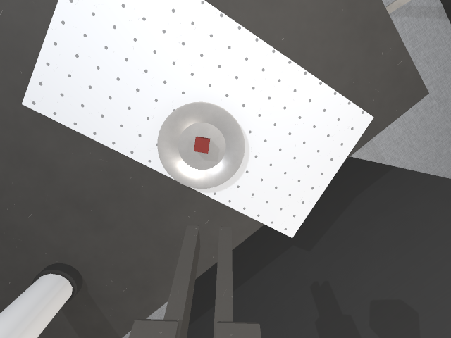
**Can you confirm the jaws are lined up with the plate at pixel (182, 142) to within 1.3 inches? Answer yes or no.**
no

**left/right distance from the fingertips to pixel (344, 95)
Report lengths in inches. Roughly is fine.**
That's 10 inches to the right.

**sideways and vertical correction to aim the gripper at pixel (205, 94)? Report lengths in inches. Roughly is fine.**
1 inch to the left and 2 inches up to line up with pixel (205, 94).

